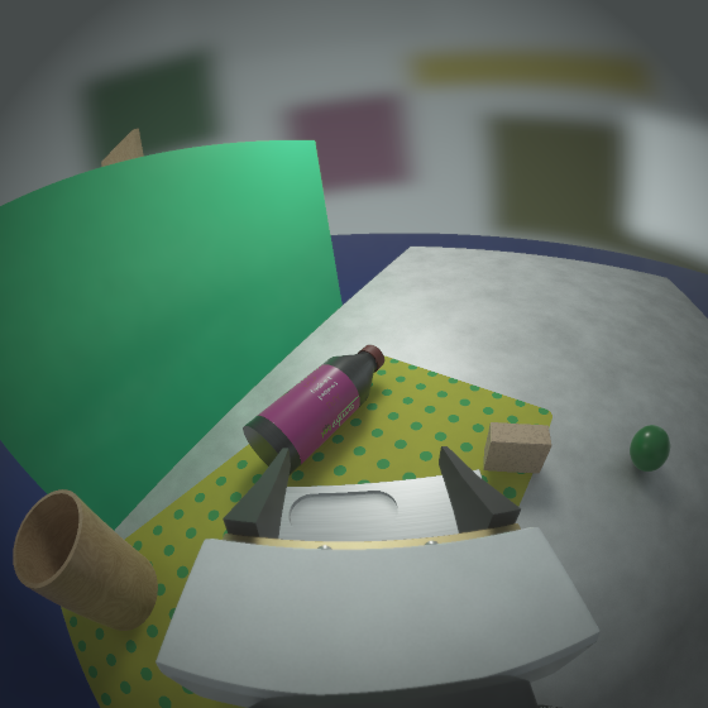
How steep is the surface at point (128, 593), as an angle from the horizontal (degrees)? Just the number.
88
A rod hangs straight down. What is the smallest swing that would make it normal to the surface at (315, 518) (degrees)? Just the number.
0
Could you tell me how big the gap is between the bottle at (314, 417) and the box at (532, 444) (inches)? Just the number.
4.8
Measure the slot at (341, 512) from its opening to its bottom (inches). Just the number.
0.2
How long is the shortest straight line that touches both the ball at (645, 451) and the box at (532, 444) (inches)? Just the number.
3.7
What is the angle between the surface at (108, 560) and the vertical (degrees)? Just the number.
1
